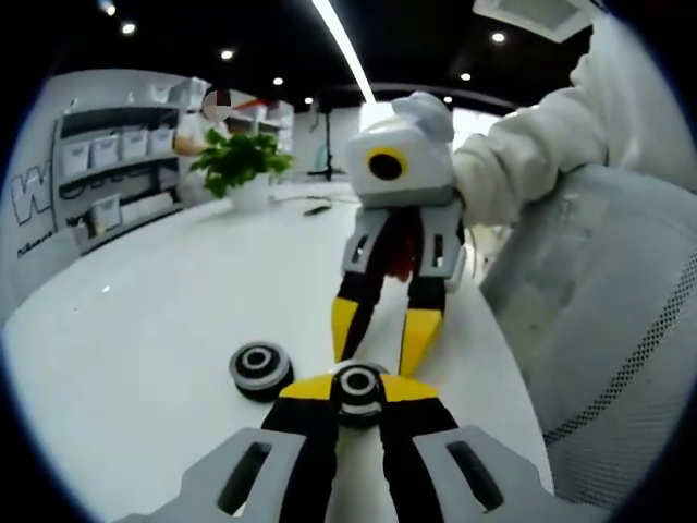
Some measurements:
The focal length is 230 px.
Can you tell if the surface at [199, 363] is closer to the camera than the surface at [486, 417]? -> no
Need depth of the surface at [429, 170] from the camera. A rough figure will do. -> 0.14 metres from the camera.
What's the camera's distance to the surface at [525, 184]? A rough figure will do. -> Close to 0.20 metres.
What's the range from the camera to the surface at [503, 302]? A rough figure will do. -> Around 0.24 metres.
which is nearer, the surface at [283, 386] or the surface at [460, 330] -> The surface at [283, 386], I think.
